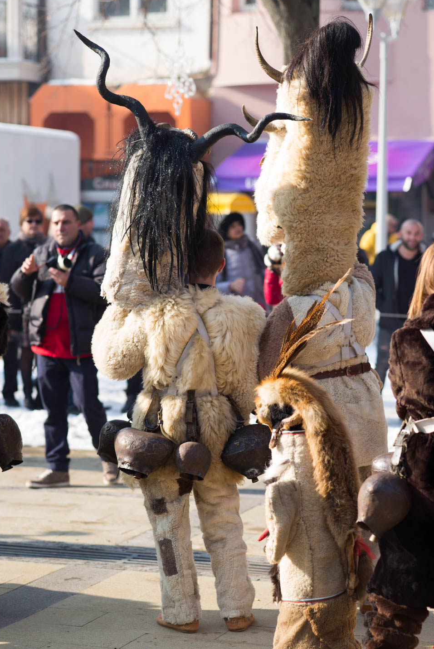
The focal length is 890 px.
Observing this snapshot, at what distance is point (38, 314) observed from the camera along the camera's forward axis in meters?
6.65

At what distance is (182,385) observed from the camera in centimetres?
388

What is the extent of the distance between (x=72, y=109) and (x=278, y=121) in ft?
55.6

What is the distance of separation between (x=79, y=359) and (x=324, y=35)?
3.31 meters

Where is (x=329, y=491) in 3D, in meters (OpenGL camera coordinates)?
(0.40, -0.60, -3.21)

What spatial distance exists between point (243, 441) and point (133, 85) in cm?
1732

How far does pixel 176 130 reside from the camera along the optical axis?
4.08m

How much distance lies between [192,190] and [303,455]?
135 cm

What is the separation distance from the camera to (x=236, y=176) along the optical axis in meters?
18.6

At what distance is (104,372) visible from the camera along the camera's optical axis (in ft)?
13.2

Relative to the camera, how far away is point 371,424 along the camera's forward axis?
4.09 meters

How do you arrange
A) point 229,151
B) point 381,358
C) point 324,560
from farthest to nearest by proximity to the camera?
1. point 229,151
2. point 381,358
3. point 324,560

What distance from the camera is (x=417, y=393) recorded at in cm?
309

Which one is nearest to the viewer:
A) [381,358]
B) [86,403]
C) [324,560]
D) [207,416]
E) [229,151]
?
[324,560]

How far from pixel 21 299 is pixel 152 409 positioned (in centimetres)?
330

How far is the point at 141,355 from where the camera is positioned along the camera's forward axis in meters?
3.97

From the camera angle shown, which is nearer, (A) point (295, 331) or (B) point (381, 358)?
(A) point (295, 331)

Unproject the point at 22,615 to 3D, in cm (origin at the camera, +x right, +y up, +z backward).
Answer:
(-90, -135, -415)

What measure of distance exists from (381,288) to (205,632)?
5.87m

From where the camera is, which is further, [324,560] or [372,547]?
[372,547]

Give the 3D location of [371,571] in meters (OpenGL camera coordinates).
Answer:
(0.57, -0.91, -3.30)

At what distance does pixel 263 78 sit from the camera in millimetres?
18773

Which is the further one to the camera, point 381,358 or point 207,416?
point 381,358
